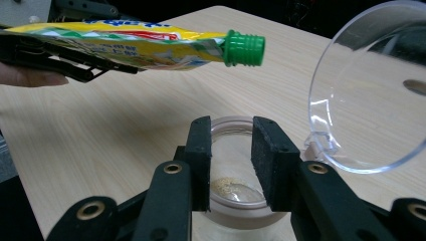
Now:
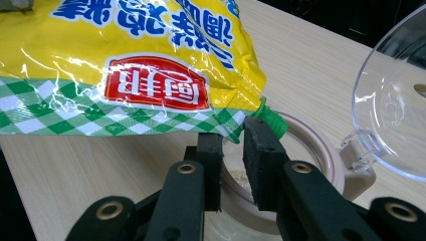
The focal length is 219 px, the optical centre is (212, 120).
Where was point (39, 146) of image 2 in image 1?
[48, 167]
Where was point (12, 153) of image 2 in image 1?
[25, 175]
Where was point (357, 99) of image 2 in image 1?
[312, 105]
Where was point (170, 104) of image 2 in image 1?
moved
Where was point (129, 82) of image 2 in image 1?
moved
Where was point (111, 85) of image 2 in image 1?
moved
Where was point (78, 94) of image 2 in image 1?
moved
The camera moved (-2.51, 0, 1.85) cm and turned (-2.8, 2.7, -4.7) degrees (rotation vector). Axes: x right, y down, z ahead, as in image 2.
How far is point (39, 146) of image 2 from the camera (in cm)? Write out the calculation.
In image 1: (48, 167)
Lens distortion: small
Corrected for the turn = (48, 167) rotated by (2.8, -2.7, 4.7) degrees = (30, 143)
Parallax in x = 30 − 39 = -9 px, too small to triangulate
Depth by eye ≈ 22.0 cm
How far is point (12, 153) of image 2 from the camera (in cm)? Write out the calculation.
In image 1: (25, 175)
Lens distortion: small
Corrected for the turn = (25, 175) rotated by (2.8, -2.7, 4.7) degrees = (5, 150)
Parallax in x = 5 − 12 = -7 px, too small to triangulate
Depth by eye ≈ 21.3 cm
